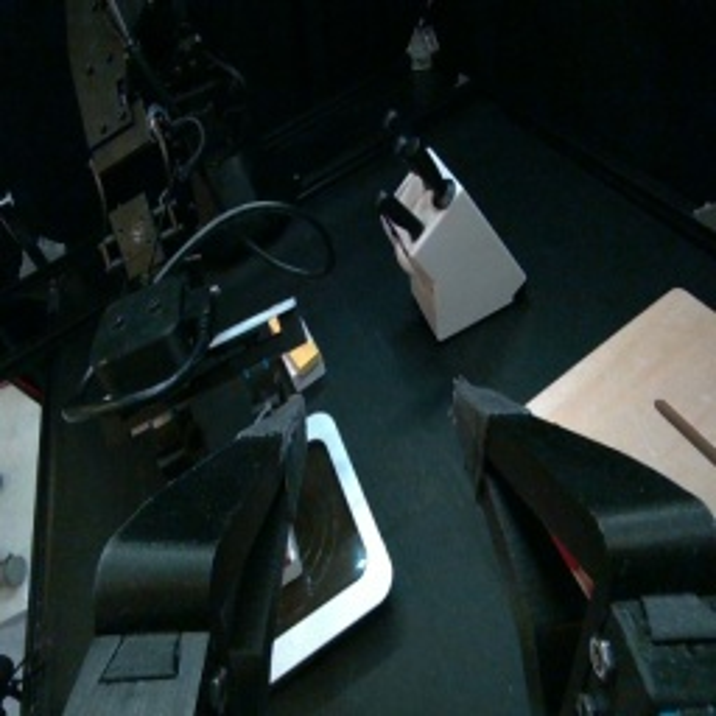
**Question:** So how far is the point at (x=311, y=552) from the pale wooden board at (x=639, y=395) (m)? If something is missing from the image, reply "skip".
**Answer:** 0.28 metres

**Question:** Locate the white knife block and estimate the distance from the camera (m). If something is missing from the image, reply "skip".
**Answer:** (x=448, y=250), 0.41 metres

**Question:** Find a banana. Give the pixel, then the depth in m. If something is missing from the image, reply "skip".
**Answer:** skip

